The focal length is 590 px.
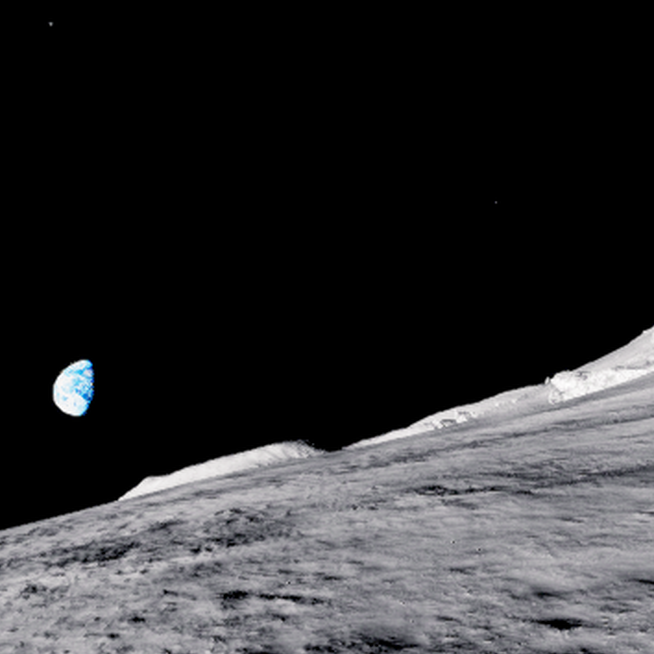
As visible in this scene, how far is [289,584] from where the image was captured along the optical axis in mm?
12319

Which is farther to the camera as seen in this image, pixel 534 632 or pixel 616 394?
pixel 616 394

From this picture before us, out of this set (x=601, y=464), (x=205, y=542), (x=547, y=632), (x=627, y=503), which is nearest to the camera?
(x=547, y=632)

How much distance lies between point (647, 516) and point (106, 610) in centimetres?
1180

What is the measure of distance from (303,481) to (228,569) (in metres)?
20.3

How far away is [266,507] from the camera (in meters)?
26.2

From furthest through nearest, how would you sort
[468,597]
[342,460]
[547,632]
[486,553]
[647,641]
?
1. [342,460]
2. [486,553]
3. [468,597]
4. [547,632]
5. [647,641]

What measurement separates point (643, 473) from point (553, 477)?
9.75 ft

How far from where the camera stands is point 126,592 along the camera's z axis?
15.0m

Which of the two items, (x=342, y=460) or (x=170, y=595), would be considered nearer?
(x=170, y=595)

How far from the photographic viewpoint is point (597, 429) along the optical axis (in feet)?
92.8

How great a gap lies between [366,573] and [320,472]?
2800 cm

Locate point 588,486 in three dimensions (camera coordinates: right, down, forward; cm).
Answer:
(743, 456, 1591)

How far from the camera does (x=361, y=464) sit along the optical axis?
1495 inches

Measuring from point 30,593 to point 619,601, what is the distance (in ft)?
55.5

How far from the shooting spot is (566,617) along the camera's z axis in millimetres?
7757

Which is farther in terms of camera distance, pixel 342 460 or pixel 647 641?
pixel 342 460

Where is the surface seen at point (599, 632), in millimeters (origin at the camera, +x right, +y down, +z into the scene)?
(3457, 3868, 7108)

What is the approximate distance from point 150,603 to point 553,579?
8621 millimetres

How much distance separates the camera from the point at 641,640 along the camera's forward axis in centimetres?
668

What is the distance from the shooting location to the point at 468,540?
12.8 metres

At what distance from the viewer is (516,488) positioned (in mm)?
17769

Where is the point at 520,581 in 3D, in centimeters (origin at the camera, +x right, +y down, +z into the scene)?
(327, 426, 957)
